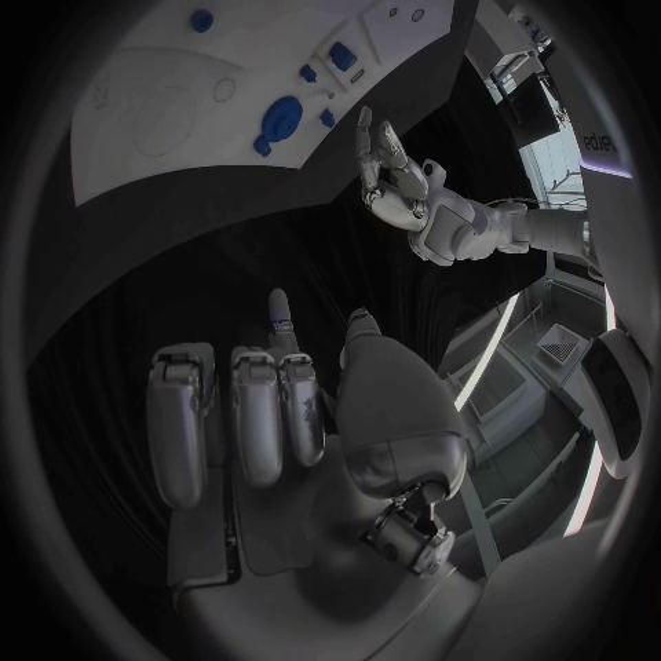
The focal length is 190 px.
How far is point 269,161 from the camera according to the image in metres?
0.26

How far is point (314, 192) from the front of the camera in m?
0.53

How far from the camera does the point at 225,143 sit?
163 millimetres

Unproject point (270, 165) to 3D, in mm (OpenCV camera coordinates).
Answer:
(-102, -239, 275)

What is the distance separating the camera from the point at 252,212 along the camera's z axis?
37.4cm

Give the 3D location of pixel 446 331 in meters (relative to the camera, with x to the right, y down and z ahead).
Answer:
(0.995, 0.005, 1.346)

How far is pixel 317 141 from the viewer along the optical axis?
29.5cm

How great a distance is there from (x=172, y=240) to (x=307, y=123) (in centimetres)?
27.1

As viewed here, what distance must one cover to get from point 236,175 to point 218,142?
0.08 m

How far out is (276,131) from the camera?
189 mm

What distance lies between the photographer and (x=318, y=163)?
383 millimetres

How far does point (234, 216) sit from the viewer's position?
33.1cm

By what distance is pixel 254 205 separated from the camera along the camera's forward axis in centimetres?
35.2

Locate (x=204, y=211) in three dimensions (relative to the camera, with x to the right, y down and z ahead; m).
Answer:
(-0.204, -0.159, 0.243)

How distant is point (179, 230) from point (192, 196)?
0.06 meters
